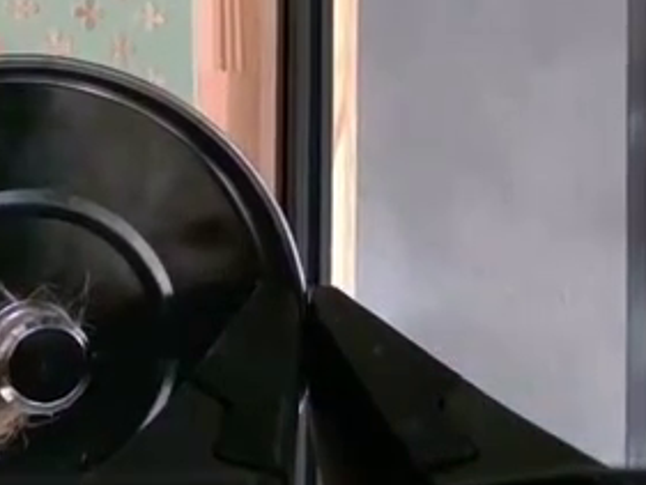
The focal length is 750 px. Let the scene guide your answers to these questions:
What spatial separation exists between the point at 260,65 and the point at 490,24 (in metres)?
1.287

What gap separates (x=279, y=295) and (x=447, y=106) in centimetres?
142.3

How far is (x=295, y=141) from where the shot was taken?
33.3cm

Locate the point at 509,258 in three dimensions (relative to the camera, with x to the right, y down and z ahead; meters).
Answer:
(0.375, 0.030, 1.576)

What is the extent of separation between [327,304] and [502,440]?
0.121 feet

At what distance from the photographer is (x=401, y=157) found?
4.682ft

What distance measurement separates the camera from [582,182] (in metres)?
1.664

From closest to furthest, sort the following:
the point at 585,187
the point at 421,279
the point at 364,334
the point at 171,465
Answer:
the point at 171,465, the point at 364,334, the point at 421,279, the point at 585,187

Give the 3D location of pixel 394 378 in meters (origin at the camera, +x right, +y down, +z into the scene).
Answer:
(0.007, 0.014, 0.077)

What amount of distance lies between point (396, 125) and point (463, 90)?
0.573 feet

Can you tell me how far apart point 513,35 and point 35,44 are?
1.399m

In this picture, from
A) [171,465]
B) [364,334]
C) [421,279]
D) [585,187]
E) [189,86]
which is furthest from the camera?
[585,187]

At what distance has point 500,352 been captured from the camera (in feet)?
5.177

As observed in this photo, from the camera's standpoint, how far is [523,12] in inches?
61.19

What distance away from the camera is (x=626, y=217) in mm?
1734

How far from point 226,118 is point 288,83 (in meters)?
0.033

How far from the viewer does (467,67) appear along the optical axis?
4.904ft

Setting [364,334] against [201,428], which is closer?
[201,428]

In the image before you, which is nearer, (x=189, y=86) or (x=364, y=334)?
(x=364, y=334)

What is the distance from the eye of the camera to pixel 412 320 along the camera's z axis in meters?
1.466

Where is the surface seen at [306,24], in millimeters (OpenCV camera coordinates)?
(-8, -99, 330)

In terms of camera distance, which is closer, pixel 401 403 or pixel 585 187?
pixel 401 403

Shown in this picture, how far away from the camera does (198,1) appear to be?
12.56 inches
